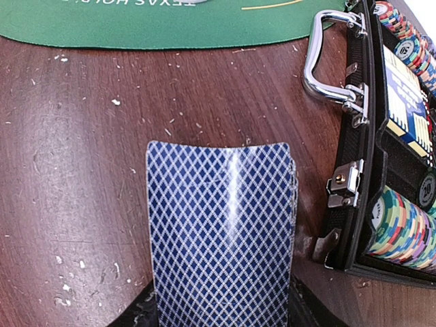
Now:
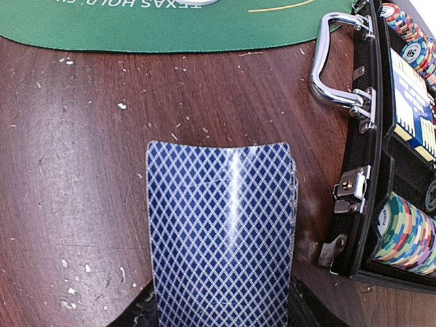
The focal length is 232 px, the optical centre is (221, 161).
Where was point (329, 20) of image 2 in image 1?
[322, 18]
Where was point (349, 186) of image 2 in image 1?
[343, 180]
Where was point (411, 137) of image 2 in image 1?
[404, 132]
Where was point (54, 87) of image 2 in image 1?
[48, 84]
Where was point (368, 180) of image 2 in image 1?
[362, 174]
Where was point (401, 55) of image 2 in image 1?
[394, 52]
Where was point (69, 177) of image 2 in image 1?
[64, 173]
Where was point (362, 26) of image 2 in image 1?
[354, 24]
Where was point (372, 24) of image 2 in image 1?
[365, 22]
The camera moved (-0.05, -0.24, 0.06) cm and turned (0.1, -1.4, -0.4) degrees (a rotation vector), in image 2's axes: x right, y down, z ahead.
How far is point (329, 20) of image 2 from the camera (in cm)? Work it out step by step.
Same point in image 1: (322, 18)
Lens distortion: too large to triangulate
Depth by eye ≈ 15.6 cm
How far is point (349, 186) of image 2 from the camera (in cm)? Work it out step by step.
Same point in image 1: (343, 180)
Lens distortion: too large to triangulate
Depth by eye ≈ 10.6 cm
